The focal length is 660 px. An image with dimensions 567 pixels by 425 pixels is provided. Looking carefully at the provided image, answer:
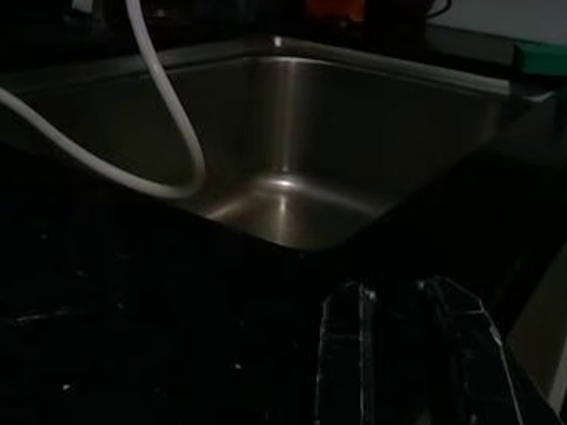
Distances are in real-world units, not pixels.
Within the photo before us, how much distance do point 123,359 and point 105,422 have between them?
26mm

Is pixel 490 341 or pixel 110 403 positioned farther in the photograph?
pixel 110 403

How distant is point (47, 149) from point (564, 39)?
0.689m

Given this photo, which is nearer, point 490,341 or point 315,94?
point 490,341

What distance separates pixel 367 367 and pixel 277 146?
746 millimetres

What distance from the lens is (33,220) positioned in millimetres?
281

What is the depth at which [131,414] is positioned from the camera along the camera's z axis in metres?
0.179

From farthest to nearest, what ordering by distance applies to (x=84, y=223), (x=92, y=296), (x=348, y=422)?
(x=84, y=223) → (x=92, y=296) → (x=348, y=422)

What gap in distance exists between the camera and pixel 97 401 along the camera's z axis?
0.602 ft

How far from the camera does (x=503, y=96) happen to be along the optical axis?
0.699 m

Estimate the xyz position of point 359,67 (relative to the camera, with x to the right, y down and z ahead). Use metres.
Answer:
(0.093, -0.178, 0.782)

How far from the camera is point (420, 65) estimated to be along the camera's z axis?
74.9 centimetres

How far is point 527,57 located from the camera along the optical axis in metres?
0.676

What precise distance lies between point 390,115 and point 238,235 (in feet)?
1.720

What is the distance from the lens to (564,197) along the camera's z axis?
0.340m

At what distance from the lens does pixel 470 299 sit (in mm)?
93

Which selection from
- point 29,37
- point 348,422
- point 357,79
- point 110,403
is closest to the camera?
point 348,422

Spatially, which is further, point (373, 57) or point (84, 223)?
point (373, 57)

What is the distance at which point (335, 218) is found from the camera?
798mm

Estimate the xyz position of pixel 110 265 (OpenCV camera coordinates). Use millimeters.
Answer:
(-63, 19, 250)

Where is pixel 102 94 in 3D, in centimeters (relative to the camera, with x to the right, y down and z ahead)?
(-16.6, -11.1, 62.2)

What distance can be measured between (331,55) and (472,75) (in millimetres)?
180

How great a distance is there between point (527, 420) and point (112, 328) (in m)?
0.164
